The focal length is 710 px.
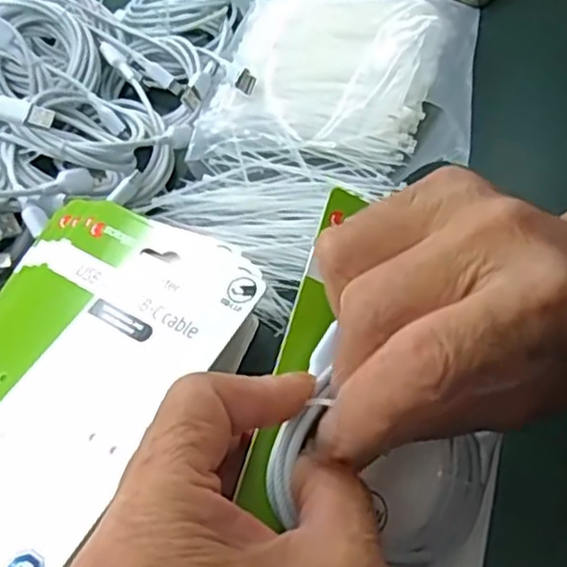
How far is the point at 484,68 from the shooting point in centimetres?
49.1

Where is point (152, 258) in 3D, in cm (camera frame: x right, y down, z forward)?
(-6.3, -1.4, 34.0)

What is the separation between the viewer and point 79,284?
0.333 meters

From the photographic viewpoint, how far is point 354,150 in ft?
1.442

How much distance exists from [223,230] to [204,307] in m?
0.113

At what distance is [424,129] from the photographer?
0.436m

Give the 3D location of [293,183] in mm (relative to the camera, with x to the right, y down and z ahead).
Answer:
(6, -64, 435)

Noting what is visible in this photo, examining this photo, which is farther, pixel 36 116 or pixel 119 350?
pixel 36 116

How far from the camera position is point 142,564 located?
0.177 metres

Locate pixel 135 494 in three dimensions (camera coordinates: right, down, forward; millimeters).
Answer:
(-38, 53, 188)

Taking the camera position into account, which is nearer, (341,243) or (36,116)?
(341,243)

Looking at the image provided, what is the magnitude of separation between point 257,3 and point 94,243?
0.807 feet

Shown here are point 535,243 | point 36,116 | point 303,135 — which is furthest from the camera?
point 303,135

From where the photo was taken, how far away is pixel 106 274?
13.19 inches

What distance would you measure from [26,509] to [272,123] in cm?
26.7

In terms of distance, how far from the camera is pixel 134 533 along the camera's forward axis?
181 mm

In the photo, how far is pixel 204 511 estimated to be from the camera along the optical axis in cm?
18.8

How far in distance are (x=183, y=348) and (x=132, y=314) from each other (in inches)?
1.23

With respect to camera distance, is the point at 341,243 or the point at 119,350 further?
the point at 119,350

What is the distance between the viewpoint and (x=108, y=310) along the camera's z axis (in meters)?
0.325

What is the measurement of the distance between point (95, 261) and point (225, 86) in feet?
0.587

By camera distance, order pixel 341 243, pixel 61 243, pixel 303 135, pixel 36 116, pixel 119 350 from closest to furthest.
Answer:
pixel 341 243 → pixel 119 350 → pixel 61 243 → pixel 36 116 → pixel 303 135

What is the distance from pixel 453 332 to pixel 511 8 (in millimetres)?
410
